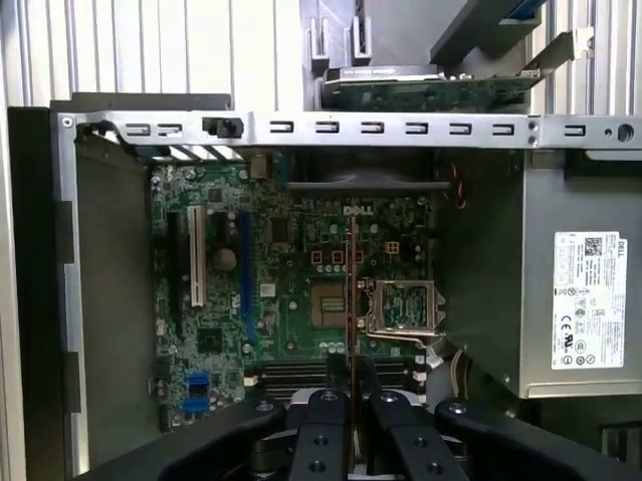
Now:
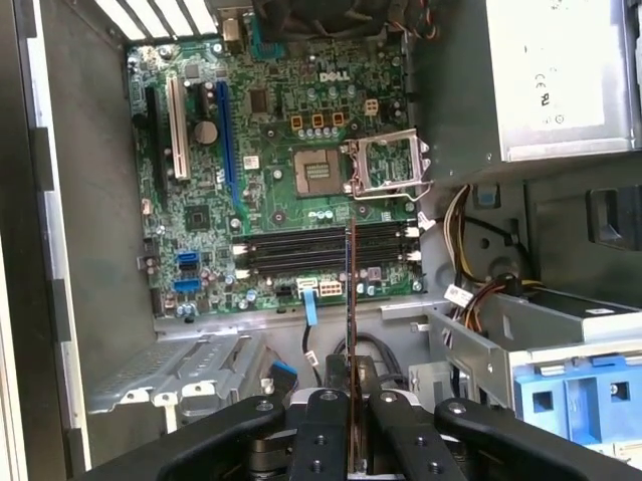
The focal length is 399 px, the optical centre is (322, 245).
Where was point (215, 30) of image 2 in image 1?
[242, 159]
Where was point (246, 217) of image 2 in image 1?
[258, 343]
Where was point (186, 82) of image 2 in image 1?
[209, 210]
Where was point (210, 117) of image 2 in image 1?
[230, 244]
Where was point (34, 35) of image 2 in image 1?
[71, 259]
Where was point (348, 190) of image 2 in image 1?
[361, 325]
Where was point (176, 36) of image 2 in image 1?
[202, 160]
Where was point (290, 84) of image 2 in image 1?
[313, 216]
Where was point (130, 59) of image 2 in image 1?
[154, 178]
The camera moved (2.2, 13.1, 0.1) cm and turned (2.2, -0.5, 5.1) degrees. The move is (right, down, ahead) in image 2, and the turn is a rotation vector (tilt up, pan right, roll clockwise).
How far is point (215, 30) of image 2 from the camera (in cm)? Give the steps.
Match in image 1: (242, 159)
Lens distortion: small
With the camera's turn undone = (242, 159) rotated by (-2.2, 0.5, -5.1) degrees = (240, 182)
Shift in y = 182 - 30 = 152 px
Pixels from centre = 182 - 245 = -63 px
Depth = (focal length * move down - pixels from centre * move ahead) / shift = (399 * 13.1 - (-63) * 0.1) / 152 = (5226.9 - (-6.3)) / 152 = 5233.2 / 152 = 34.4 cm
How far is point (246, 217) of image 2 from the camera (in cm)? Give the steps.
Match in image 1: (258, 343)
Lens distortion: small
With the camera's turn undone = (258, 343) rotated by (-2.2, 0.5, -5.1) degrees = (271, 364)
Shift in y = 364 - 217 = 147 px
Pixels from centre = 364 - 245 = 119 px
Depth = (focal length * move down - pixels from centre * move ahead) / shift = (399 * 13.1 - 119 * 0.1) / 147 = (5226.9 - 11.9) / 147 = 5215 / 147 = 35.5 cm
